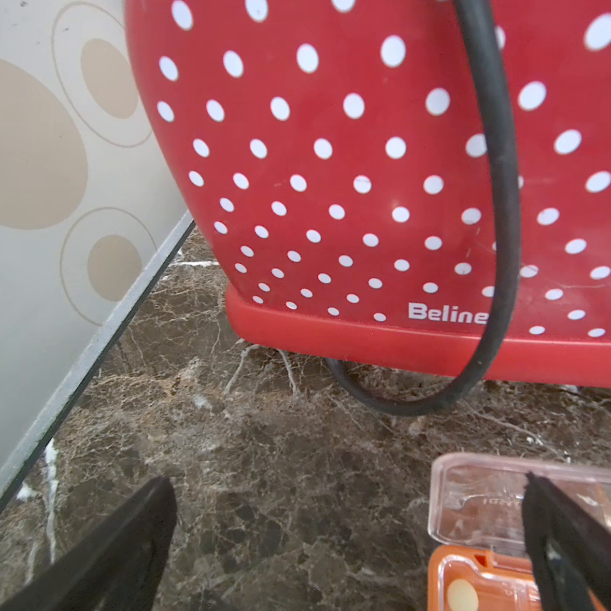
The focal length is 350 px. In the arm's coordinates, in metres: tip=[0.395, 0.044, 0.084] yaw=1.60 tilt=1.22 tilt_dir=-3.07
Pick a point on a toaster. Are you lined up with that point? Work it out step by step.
Toaster: at (339, 150)
Where the gripper would land if lowered vertically: (371, 551)
Error right in the image ~ 0.005 m (measured in the arm's xy plane; from this camera angle, the point appears left of the landing spot)
Error up in the image ~ 0.080 m
Image right, in the arm's axes = (cos(yaw), sin(yaw)) = (cos(1.60), sin(1.60)) = (-0.029, 1.000)
Image up, in the arm's axes = (-sin(yaw), cos(yaw)) = (-1.000, -0.029)
Move = error right * image right + error up * image up = 0.005 * (-0.029, 1.000) + 0.080 * (-1.000, -0.029) = (-0.080, 0.003) m
New position = tip + move = (0.395, 0.044) + (-0.080, 0.003) = (0.315, 0.047) m
Distance to move = sqrt((-0.080)**2 + 0.003**2) = 0.080 m
Lined up (within 0.02 m)? 0.080 >= 0.02, so no
